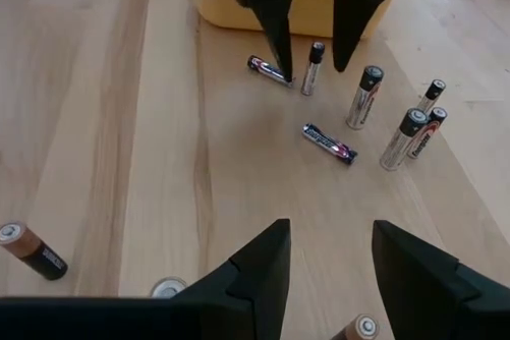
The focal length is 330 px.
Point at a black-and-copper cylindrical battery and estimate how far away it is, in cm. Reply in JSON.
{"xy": [18, 240], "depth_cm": 12.5}
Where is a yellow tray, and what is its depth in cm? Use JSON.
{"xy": [222, 12], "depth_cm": 29.1}
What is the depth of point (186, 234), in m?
0.181
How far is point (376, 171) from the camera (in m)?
0.234
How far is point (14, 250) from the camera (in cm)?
12.8
